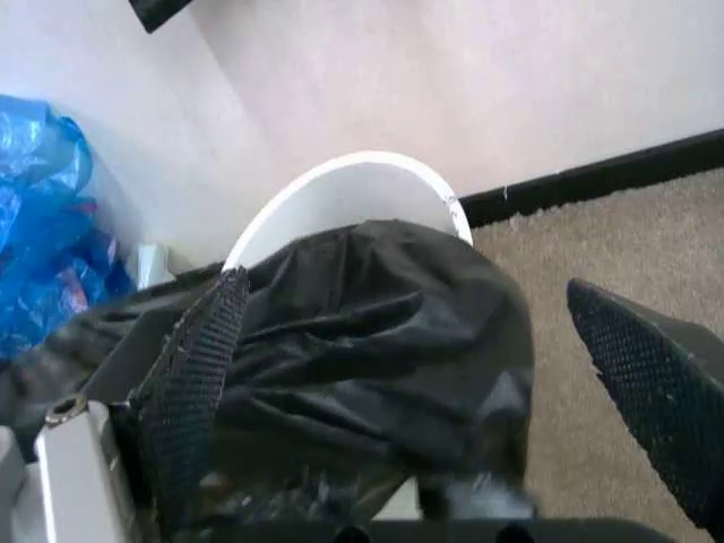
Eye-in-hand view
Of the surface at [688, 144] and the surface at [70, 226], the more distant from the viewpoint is the surface at [70, 226].
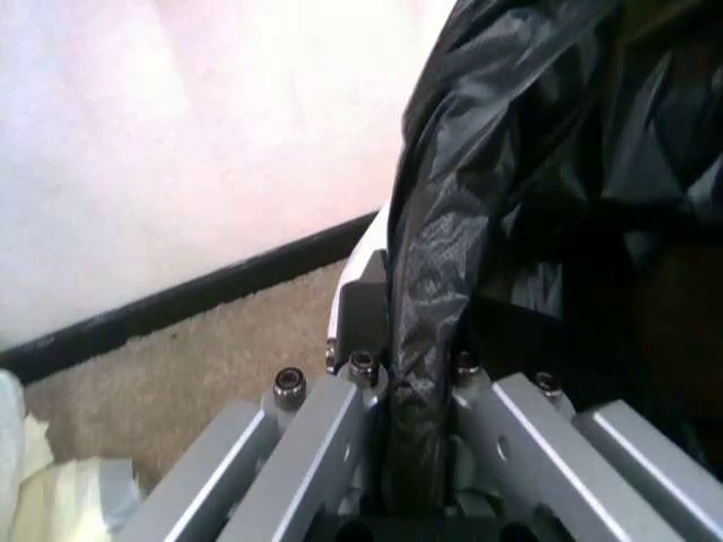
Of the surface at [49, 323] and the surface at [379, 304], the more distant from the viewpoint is the surface at [49, 323].
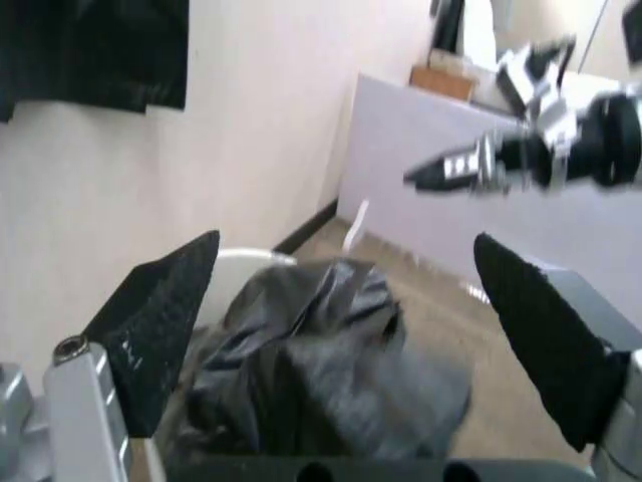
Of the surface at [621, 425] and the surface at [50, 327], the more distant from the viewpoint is the surface at [50, 327].
